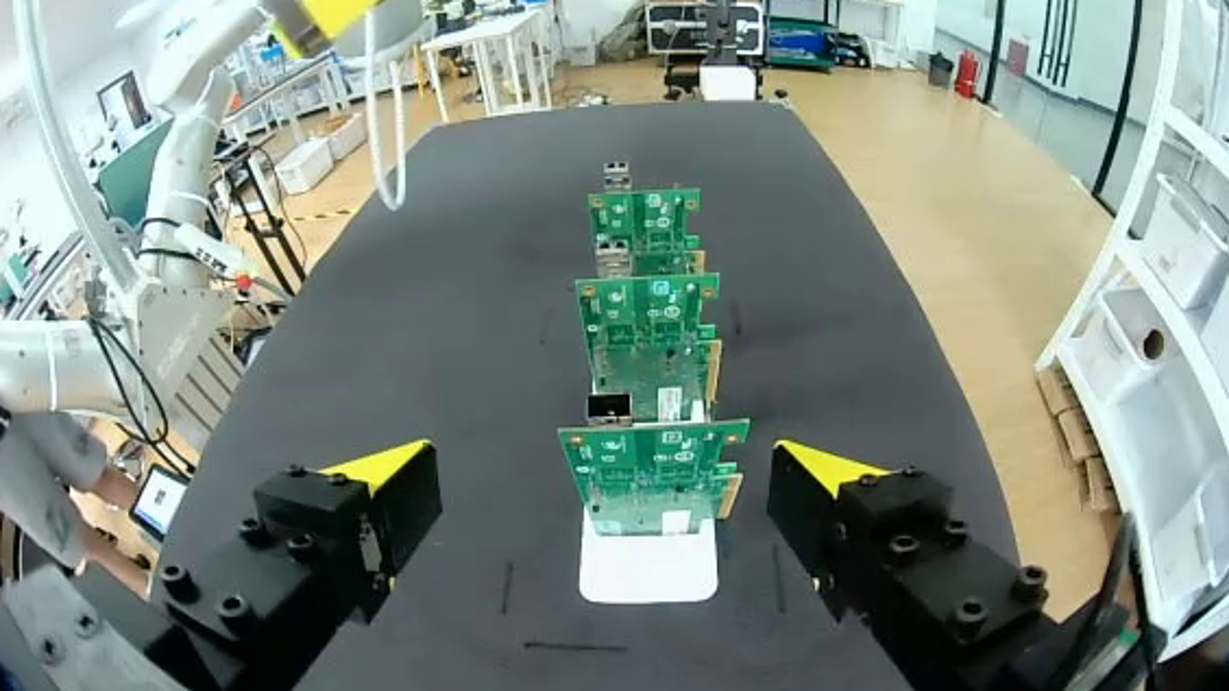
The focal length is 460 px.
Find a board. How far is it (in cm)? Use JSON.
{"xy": [641, 221], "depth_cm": 27.2}
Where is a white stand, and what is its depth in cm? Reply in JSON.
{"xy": [628, 570], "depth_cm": 23.0}
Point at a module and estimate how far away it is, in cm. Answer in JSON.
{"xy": [661, 478], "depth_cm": 17.6}
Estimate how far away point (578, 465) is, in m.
0.17
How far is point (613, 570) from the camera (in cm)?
23.1
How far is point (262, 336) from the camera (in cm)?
101.9
